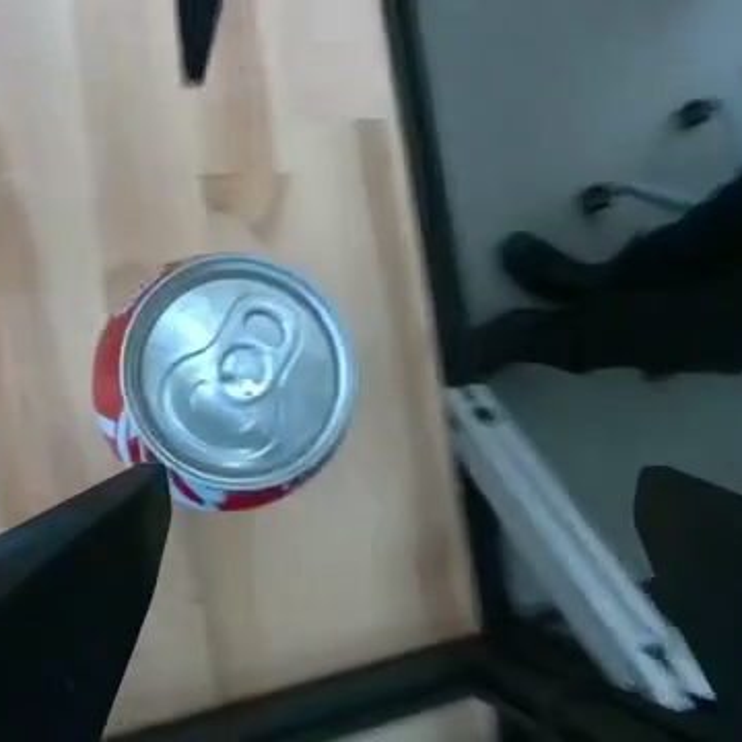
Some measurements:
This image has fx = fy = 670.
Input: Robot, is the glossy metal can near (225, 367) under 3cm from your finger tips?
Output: No.
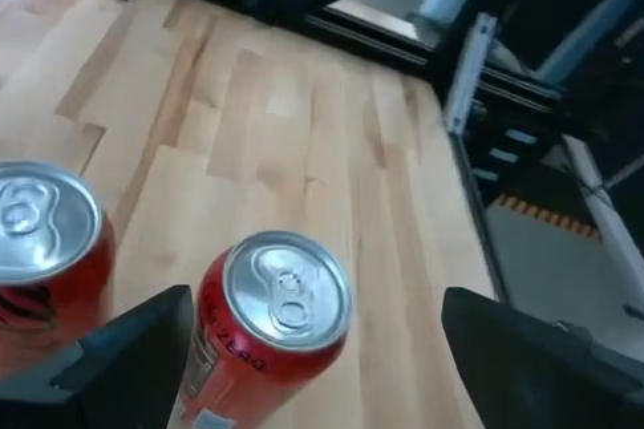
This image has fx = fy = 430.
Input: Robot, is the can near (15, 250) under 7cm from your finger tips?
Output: No.
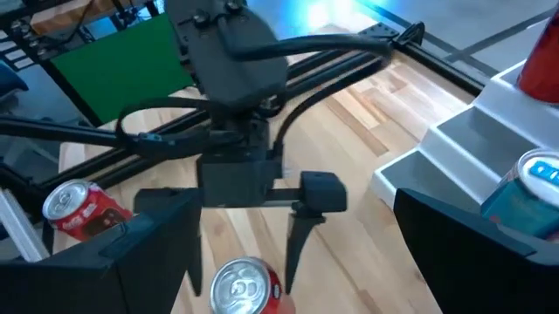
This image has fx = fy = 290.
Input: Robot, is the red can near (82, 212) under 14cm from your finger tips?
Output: No.
